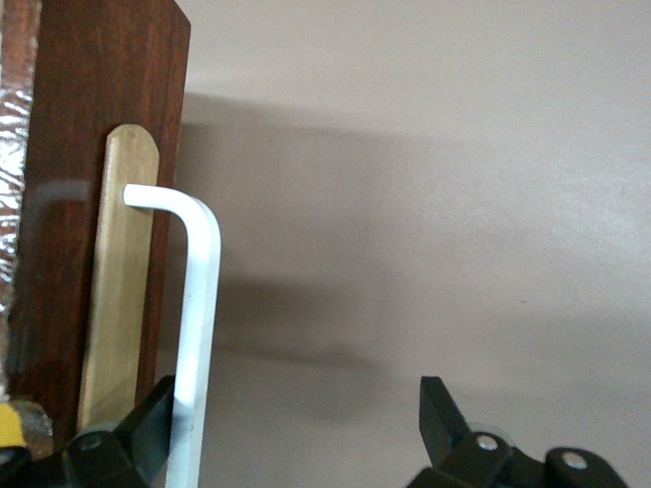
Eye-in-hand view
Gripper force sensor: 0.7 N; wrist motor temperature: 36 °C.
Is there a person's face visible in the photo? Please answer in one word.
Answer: No
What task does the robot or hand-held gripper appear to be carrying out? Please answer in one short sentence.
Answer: It appears to be reaching for a handle, possibly to open a door.
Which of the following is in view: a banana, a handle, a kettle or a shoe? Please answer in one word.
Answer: Handle
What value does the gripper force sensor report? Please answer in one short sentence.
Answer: The gripper force sensor reports 0.7 N.
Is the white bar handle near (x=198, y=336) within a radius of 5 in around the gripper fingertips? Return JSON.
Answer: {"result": true}
